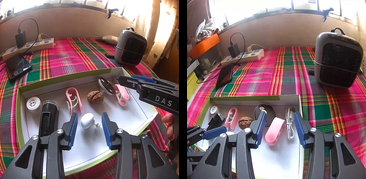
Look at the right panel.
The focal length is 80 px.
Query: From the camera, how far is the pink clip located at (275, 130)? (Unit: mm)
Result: 121mm
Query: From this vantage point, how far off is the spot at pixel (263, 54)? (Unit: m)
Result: 0.381m
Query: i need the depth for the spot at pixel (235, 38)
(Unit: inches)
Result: 16.8in
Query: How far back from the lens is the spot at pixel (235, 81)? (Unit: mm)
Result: 265mm
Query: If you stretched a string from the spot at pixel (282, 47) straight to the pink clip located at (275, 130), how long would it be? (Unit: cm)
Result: 40.9cm
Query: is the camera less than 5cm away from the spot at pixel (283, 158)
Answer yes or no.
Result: No
